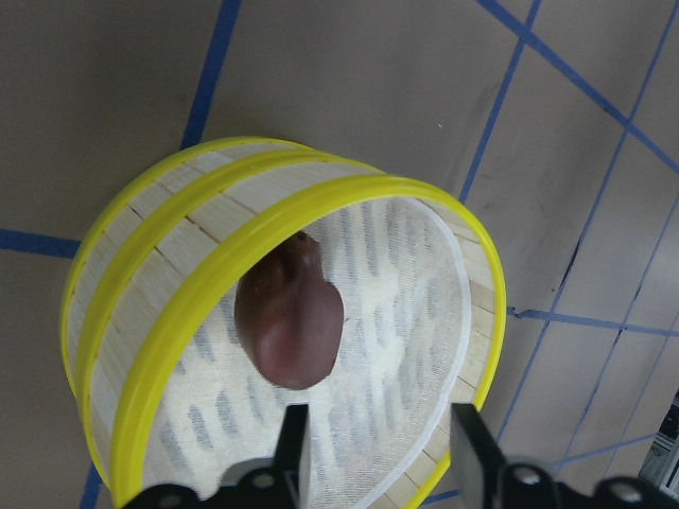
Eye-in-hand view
Would the point at (x=562, y=398) be farther from the viewpoint than the point at (x=560, y=288)? (Y/N) Y.
what depth is the point at (x=593, y=242) at 60.0 centimeters.
Quick one: depth of the point at (x=452, y=129)? 39.1 centimeters.
Give me the range from the camera to the point at (x=633, y=310). 75.5 centimeters.
is the point at (x=547, y=348) nearer to camera compared to the point at (x=641, y=283)
(Y/N) Y.
Taking depth into account, what's the distance between the point at (x=633, y=310) and the point at (x=562, y=398)? 18.8 centimeters.
Find the real distance, not the image one, between the point at (x=452, y=129) and the point at (x=560, y=288). 29.8 centimeters.
